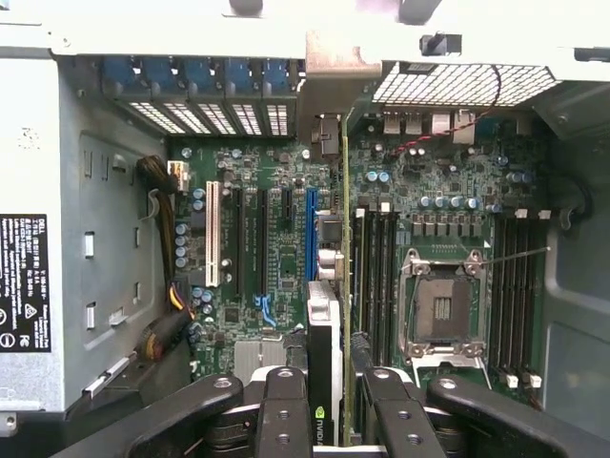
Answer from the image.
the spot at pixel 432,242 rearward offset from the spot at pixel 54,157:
6.0in
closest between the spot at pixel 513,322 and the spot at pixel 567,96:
the spot at pixel 567,96
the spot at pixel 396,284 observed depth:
12.7in
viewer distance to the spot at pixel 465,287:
12.8in
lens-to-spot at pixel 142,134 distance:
10.4in
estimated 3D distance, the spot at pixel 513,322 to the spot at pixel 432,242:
4.0in
